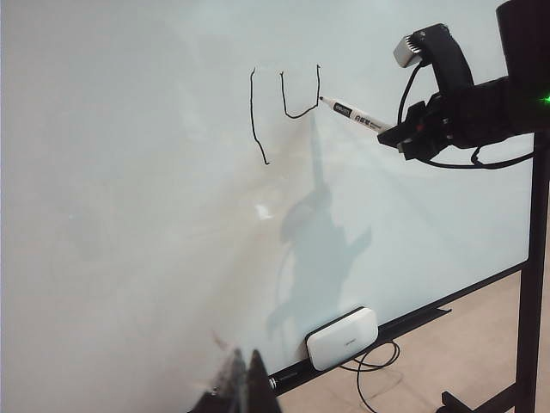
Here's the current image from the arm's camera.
camera-to-spot at 393,374 distance - 151.0 centimetres
the spot at 125,340 camera range - 50.6 centimetres
the spot at 284,23 camera distance - 51.0 centimetres
distance from camera to the spot at 522,132 - 34.9 centimetres
